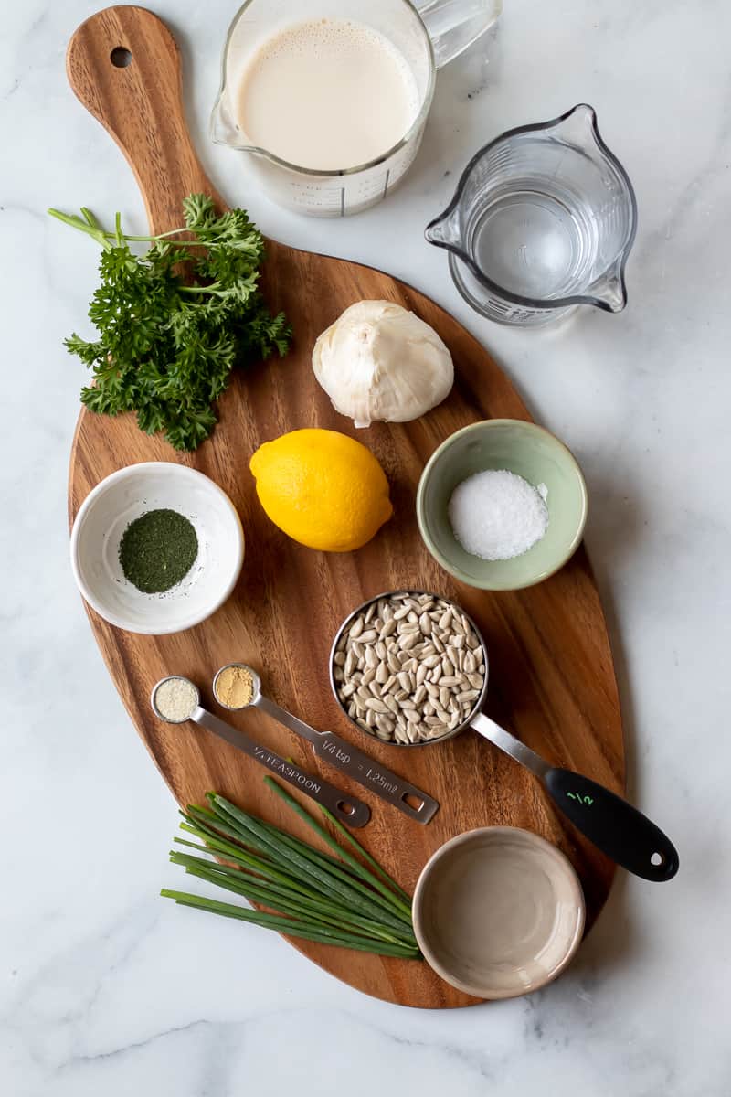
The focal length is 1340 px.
In the actual world, the bundle of chives at <294, 879> is how far from the fresh parsley bunch at <175, 319>?
Answer: 25.0 cm
Find the real distance, not the image one, between the surface at <182, 725> and the metal measuring cup at <556, 781>.
Answer: 16.8 cm
Find the distance between the glass measuring cup of water at <540, 224> and the camera.
Answer: 60.8 cm
How far off is the metal measuring cup at <556, 781> from whoever took this picture?
Answer: 56.6 cm
Please tell me the depth of the measuring spoon at <341, 755> as seen from the camera.
Answer: 59.2 cm
